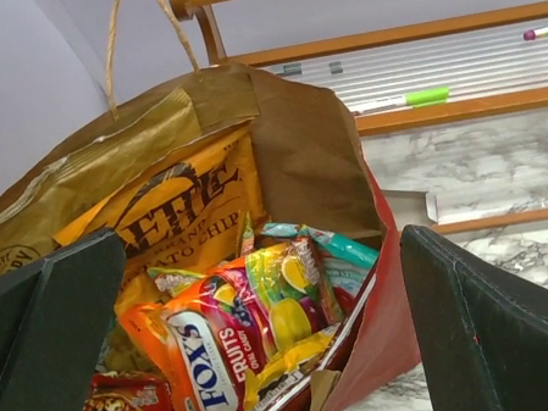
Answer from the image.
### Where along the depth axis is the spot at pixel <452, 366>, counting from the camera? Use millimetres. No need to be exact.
108

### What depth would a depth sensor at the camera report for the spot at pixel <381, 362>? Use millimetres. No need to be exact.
358

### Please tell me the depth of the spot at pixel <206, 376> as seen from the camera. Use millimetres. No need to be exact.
363

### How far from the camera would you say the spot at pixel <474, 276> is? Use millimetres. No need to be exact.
99

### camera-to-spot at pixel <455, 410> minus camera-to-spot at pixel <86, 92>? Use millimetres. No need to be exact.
-549

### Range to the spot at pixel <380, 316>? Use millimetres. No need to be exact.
261

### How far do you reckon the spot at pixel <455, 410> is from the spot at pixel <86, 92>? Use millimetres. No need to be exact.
657

